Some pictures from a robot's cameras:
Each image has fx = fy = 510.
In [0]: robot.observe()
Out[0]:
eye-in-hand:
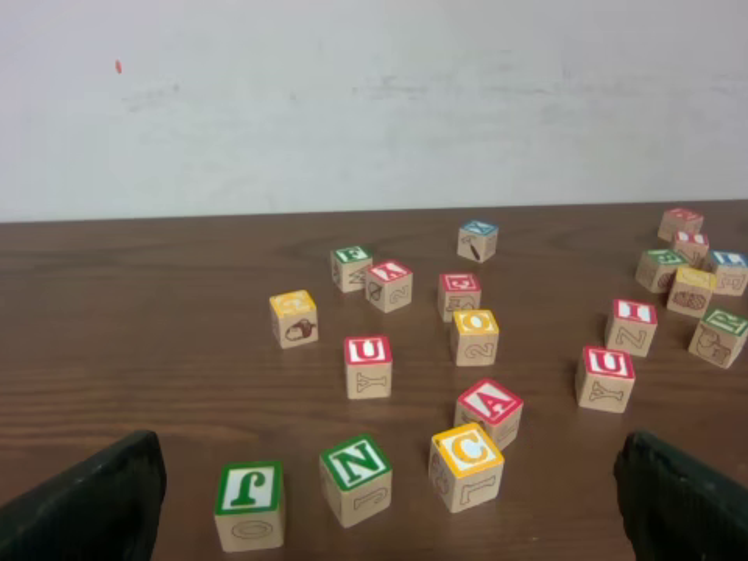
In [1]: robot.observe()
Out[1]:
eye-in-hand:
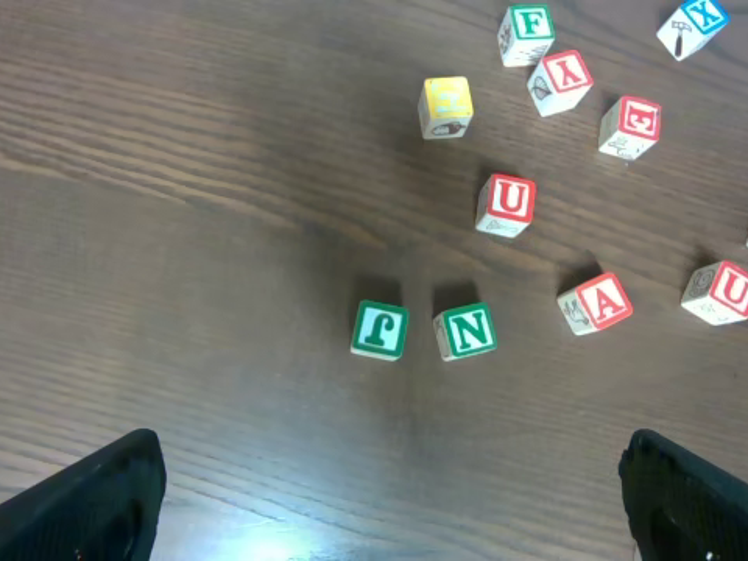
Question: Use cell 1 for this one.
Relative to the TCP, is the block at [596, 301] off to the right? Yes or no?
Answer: Yes.

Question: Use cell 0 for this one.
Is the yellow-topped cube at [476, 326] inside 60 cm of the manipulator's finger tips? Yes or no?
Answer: Yes.

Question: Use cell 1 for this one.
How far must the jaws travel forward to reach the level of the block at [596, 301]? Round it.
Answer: Approx. 21 cm.

